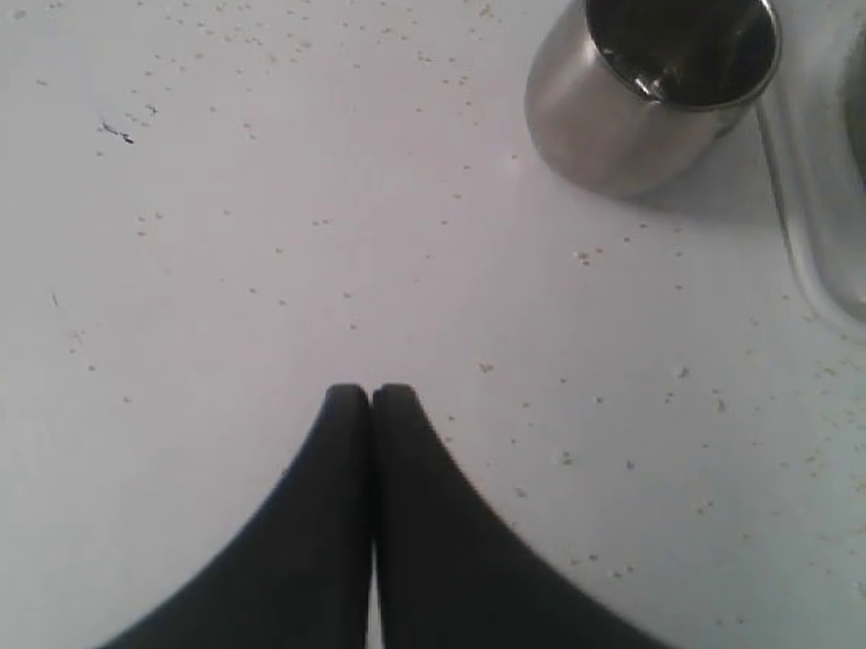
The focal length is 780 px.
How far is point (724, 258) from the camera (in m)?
0.306
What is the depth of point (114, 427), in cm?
26.0
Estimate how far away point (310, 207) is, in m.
0.297
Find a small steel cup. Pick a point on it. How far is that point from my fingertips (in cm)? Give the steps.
Where the fingertips would meet: pixel (369, 442), depth ≈ 12.0 cm
Small steel cup: pixel (664, 49), depth ≈ 29.5 cm
Ahead = object depth - fingertip depth = 29.5 - 12.0 = 17.5 cm
Right of the fingertips ≈ 11.4 cm
Down from the fingertips ≈ -10.2 cm
Straight-line distance = √(ahead² + right² + down²) = √(17.5² + 11.4² + (-10.2)²) = 23.2 cm
